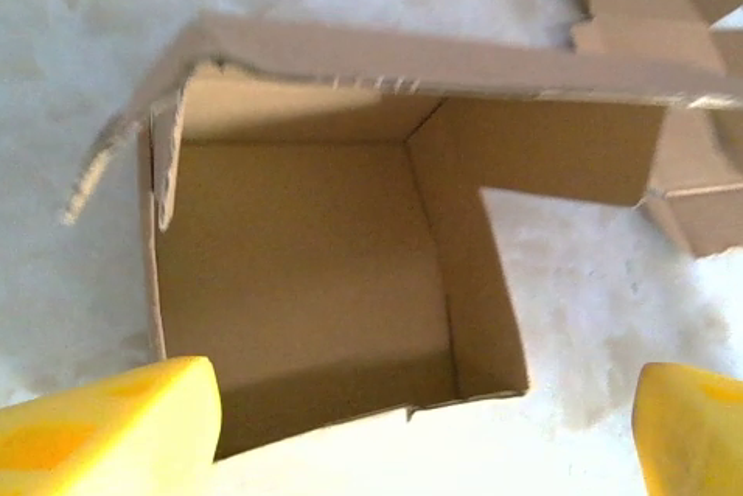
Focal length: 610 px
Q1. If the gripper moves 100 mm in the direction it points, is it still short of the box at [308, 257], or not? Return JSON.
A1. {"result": true}

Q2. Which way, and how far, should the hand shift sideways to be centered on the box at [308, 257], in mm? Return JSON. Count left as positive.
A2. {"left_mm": 58}

